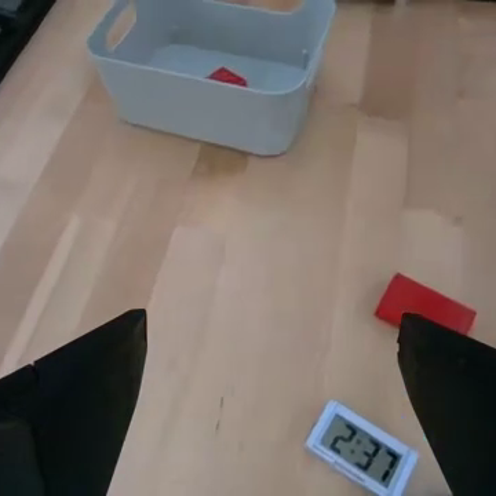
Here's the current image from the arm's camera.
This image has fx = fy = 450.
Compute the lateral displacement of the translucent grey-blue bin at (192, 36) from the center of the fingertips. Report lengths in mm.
51 millimeters to the left.

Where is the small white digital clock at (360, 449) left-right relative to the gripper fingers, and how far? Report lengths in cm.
7.3 centimeters to the right.

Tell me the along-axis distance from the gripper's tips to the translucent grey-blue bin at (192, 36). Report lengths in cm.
43.2 centimeters.

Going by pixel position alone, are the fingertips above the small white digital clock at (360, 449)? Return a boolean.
True.

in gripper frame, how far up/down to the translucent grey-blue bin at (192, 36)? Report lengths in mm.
111 millimeters up.

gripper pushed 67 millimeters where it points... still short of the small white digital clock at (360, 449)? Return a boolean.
True

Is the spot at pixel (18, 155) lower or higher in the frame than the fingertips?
Higher.

